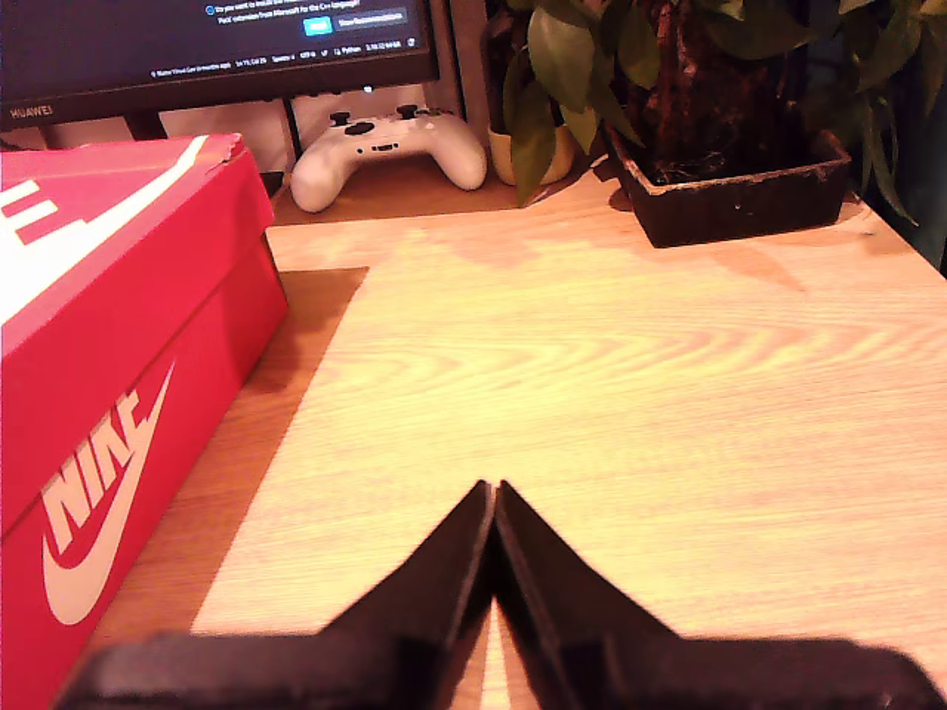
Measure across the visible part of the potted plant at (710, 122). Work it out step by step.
Physical size ≈ 25.3 cm
Endpoints: (508, 122), (894, 122)
Size in pixels = 894 − 508 = 386 px
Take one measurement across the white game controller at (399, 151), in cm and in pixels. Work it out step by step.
Physical size ≈ 14.6 cm
Endpoints: (296, 166), (476, 141)
Size in pixels = √((476 − 296)² + (166 − 141)²) = 182 px
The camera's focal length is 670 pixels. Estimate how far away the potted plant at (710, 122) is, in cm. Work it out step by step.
Distance = focal length × physical size ÷ size in pixels = 670 × 25.3 ÷ 386 = 43.9 cm
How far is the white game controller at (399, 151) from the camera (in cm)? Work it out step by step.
Distance = focal length × physical size ÷ size in pixels = 670 × 14.6 ÷ 182 = 53.7 cm
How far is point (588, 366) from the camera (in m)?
0.348
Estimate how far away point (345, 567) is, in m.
0.267
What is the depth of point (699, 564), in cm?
24.7
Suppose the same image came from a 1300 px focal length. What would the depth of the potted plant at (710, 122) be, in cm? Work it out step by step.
Distance = focal length × physical size ÷ size in pixels = 1300 × 25.3 ÷ 386 = 85.2 cm
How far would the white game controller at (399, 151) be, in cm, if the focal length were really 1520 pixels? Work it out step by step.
Distance = focal length × physical size ÷ size in pixels = 1520 × 14.6 ÷ 182 = 121.9 cm
